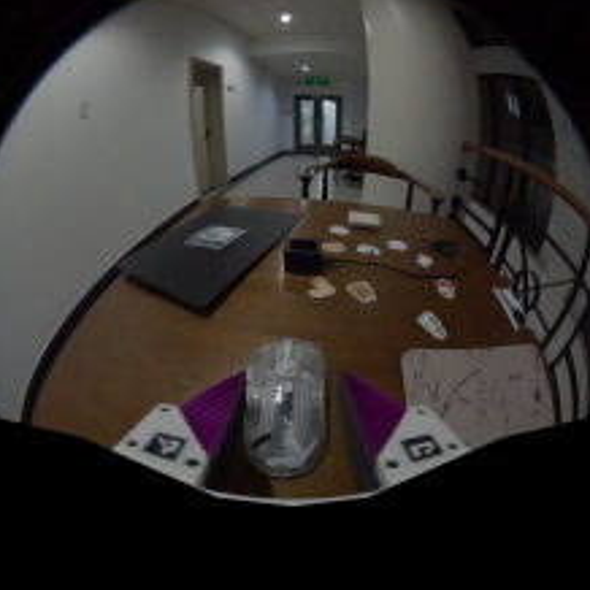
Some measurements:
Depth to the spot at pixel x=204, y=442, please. 8.6 cm
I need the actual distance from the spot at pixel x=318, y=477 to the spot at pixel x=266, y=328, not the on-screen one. 16.4 cm
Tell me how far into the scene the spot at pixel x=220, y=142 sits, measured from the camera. 292.8 cm
